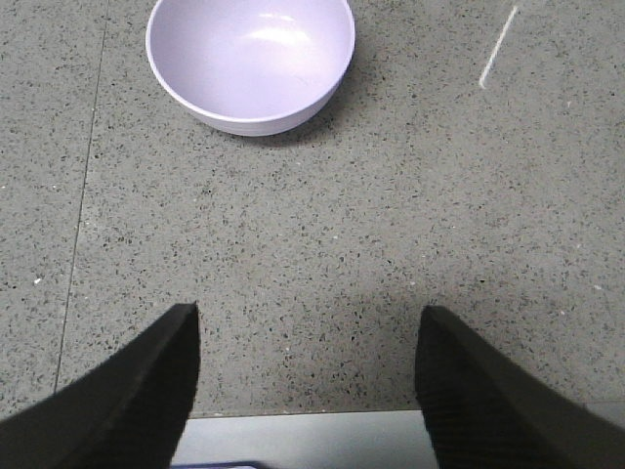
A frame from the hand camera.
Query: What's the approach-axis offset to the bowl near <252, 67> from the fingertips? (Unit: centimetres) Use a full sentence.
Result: The approach-axis offset between the TCP and the bowl near <252, 67> is 27 centimetres.
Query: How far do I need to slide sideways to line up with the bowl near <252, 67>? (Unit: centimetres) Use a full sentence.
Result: The lateral move that lines the hand up with the bowl near <252, 67> is 4 centimetres left.
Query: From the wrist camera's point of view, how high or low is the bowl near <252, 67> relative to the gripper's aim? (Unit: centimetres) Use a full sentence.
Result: To bring the jaws onto the bowl near <252, 67> vertically in the wrist view, the gripper should travel 5 centimetres up.
